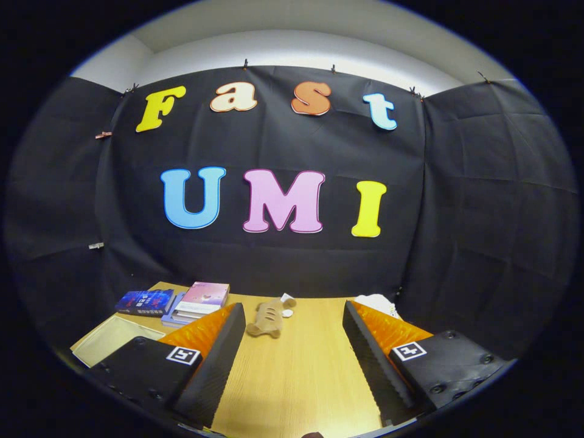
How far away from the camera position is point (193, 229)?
3.061ft

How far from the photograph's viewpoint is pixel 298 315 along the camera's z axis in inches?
27.96

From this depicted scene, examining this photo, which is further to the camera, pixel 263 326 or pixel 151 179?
pixel 151 179

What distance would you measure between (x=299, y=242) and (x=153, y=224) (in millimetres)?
820

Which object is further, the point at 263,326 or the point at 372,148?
the point at 372,148

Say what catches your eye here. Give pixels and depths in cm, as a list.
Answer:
- tan plush toy (267,317): 61.6 cm
- wooden table (302,371): 39.2 cm

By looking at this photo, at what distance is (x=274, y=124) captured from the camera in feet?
2.954

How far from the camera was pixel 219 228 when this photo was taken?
3.062ft

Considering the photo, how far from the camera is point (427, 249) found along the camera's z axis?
3.186 feet

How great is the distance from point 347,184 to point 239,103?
2.518 ft

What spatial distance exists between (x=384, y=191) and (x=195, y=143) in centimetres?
104.2

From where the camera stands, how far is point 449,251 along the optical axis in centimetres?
83.7

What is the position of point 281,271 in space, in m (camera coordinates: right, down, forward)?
(-0.051, 0.300, 0.975)

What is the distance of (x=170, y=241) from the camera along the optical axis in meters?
0.940

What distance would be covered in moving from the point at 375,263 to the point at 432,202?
0.549 metres

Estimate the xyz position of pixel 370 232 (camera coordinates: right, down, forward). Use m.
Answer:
(0.416, 0.081, 1.007)

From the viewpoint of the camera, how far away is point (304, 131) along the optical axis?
3.028 ft
